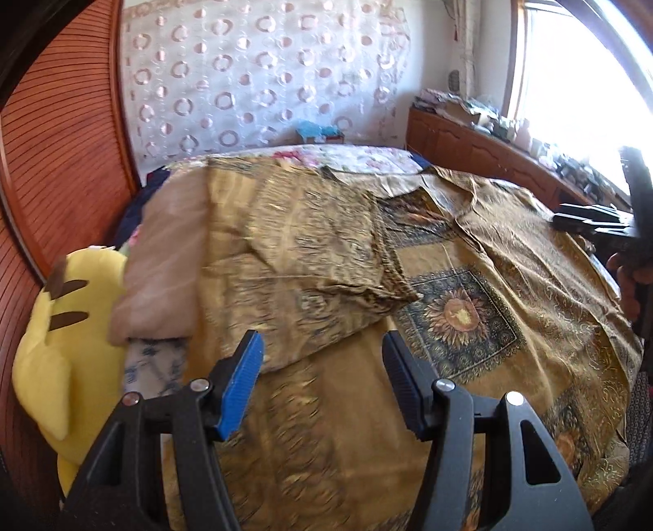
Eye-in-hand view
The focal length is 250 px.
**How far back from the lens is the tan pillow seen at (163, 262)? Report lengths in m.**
Around 0.160 meters.

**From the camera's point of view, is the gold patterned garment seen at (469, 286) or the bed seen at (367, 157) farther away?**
The bed is further away.

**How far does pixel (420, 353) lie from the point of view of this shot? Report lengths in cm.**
14.4 centimeters, roughly.

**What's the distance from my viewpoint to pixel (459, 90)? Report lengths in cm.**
Around 146.2 centimeters.

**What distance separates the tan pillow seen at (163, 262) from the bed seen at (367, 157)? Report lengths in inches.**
47.6 inches

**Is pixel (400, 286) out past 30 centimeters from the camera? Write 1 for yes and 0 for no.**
0

